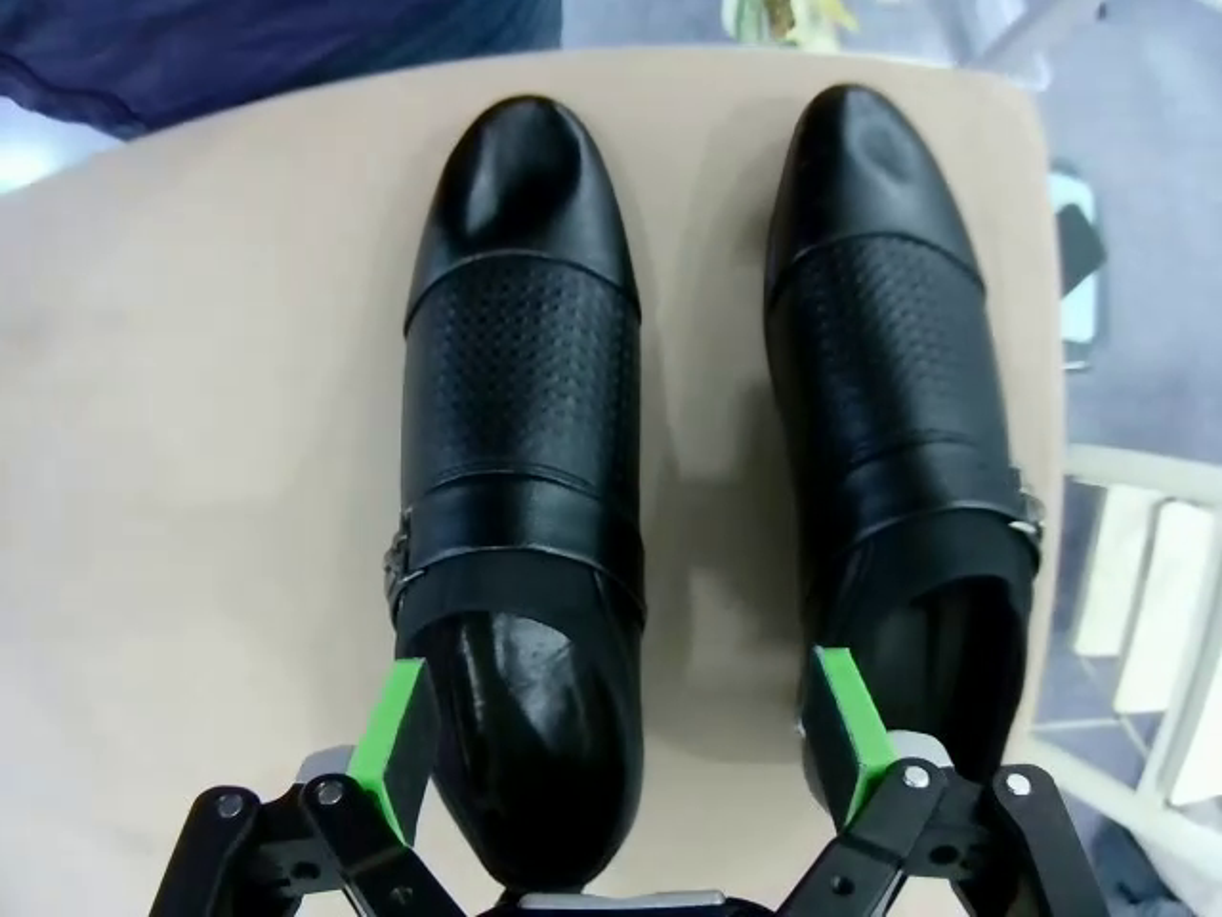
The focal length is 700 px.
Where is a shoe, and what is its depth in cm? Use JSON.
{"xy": [516, 562], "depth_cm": 17.9}
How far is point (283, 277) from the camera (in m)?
0.259
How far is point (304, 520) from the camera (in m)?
0.273
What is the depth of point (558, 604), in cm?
17.5
